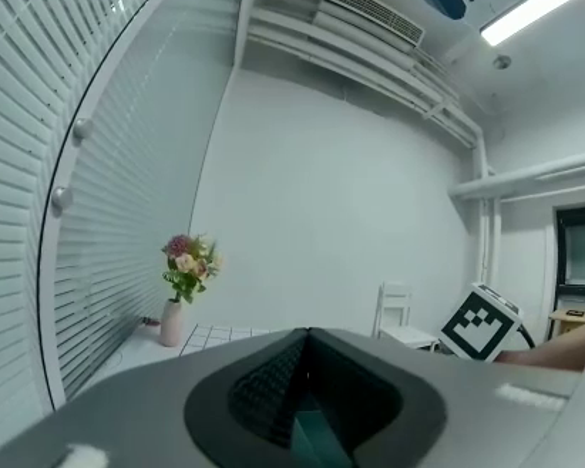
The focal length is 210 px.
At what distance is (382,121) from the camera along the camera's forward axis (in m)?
2.090

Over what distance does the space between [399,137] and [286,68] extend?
1434mm

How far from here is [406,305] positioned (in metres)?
2.031

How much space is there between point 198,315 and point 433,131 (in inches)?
131.97

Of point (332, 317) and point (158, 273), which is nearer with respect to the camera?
point (158, 273)

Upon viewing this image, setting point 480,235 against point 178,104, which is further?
point 480,235

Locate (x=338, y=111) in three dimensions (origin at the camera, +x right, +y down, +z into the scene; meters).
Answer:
(0.441, -1.224, 1.927)

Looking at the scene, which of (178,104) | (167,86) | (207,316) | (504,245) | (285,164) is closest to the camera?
(167,86)

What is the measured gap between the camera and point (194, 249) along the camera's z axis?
47.8 centimetres

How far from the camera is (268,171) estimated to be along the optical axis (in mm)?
1691

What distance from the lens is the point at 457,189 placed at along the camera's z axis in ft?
7.488

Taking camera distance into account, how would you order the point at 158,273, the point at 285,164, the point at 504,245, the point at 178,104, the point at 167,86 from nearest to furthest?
the point at 167,86 < the point at 178,104 < the point at 158,273 < the point at 285,164 < the point at 504,245

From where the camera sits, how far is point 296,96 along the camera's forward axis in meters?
1.806

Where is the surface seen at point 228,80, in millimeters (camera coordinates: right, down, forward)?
(-509, -1169, 1406)

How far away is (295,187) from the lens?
5.743 ft

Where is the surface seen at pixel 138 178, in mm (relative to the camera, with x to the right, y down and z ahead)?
(-434, -151, 530)

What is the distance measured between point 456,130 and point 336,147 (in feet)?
5.477

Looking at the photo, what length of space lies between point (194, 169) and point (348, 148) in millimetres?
1412

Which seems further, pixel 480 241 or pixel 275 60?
pixel 480 241

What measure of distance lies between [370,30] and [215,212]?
6.549ft

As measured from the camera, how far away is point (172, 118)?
0.660m

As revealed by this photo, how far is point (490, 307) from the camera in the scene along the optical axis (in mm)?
154

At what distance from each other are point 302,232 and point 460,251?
225.8 cm
